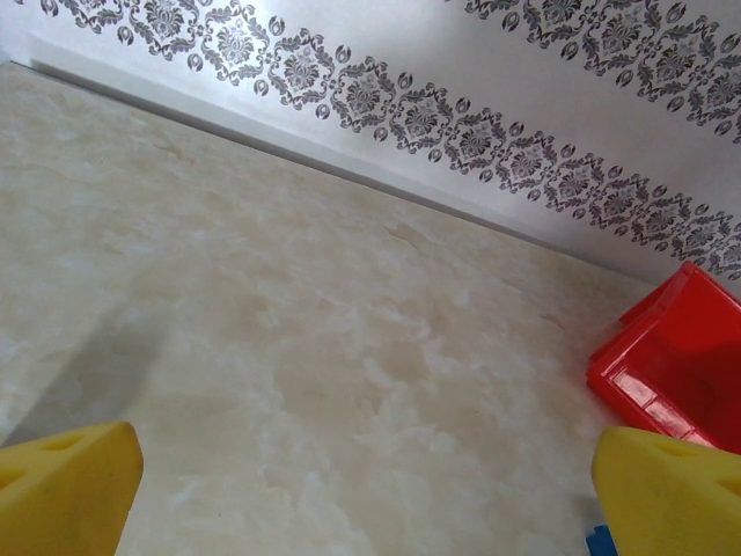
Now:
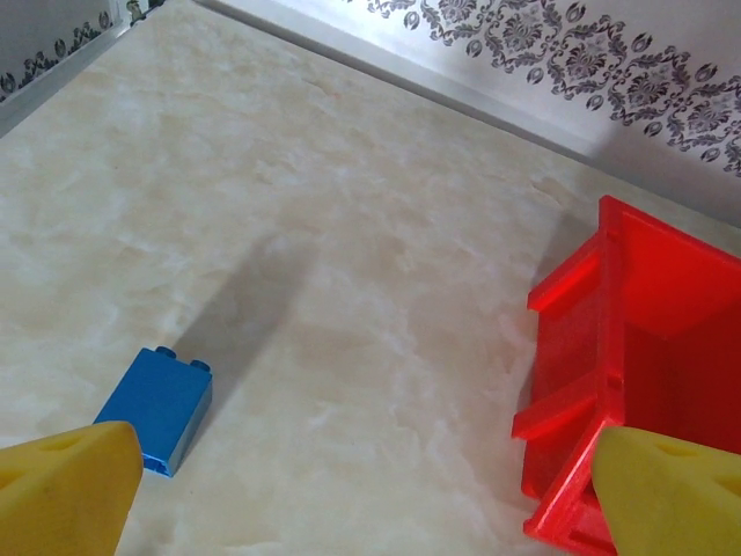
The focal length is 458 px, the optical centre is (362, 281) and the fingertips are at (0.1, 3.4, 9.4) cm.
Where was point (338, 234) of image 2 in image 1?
[196, 298]
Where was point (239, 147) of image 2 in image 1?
[83, 218]
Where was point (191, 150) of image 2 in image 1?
[26, 224]
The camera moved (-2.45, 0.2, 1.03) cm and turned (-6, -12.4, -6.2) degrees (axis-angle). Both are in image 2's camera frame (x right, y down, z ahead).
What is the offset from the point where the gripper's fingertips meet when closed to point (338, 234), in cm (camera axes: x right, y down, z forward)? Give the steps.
Match in image 1: (196, 298)
Lens distortion: small
With the camera's turn undone = (196, 298) rotated by (6, 12.4, 6.2) degrees = (303, 238)
Disparity in x = 303 − 338 = -35 px
Pixels from centre = 303 − 362 = -59 px
Depth = (focal length × move right − pixels from centre × move ahead) / disparity = (458 × (-2.45) − (-59) × 1.03) / (-35) = (-1122.1 − (-60.77)) / (-35) = -1061.33 / (-35) = 30.3 cm
Right of the camera = (x − centre x) × depth / focal length = (338 − 362) × 30.3 / 458 = -1.6 cm
Down from the camera = (y − centre y) × depth / focal length = (234 − 281) × 30.3 / 458 = -3.1 cm
From the fingertips = (right, down, depth) − fingertips = (-1.6, -3.1, 30.3) − (0.1, 3.4, 9.4) = (-1.7, -6.5, 20.9) cm
Between the fingers? no
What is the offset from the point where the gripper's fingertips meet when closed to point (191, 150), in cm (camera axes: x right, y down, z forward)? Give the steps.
Match in image 1: (26, 224)
Lens distortion: small, but the point shifts too little to triangulate reliably
Estimated depth ≈ 30.0 cm
Right of the camera ≈ -11.3 cm
Down from the camera ≈ -8.7 cm
From the fingertips = (right, down, depth) − fingertips = (-11.3, -8.7, 30.0) − (0.1, 3.4, 9.4) = (-11.4, -12.1, 20.6) cm
Between the fingers? no
